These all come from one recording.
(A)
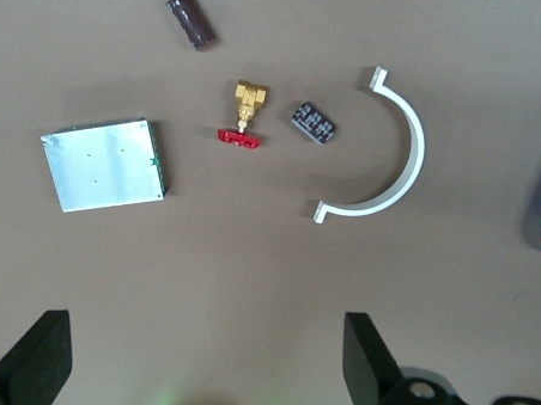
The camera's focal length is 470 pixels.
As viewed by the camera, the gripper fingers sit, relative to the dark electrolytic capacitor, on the right.
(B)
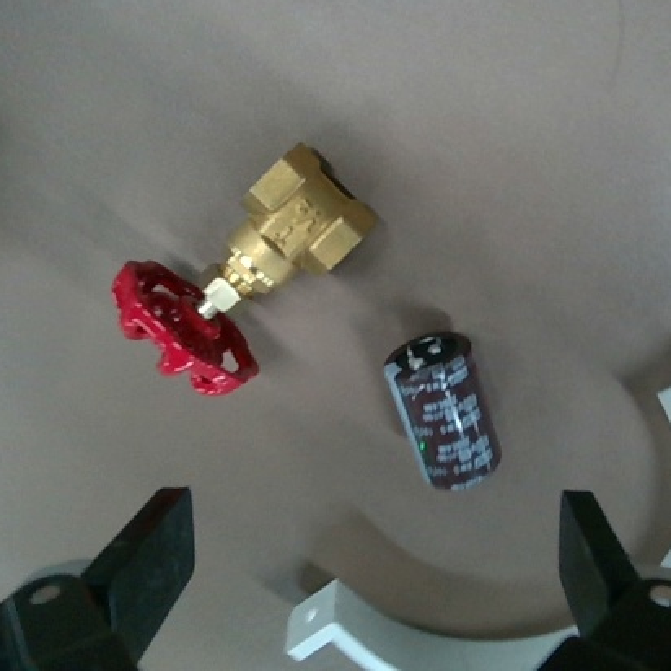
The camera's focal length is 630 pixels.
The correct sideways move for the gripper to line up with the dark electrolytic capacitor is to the right.
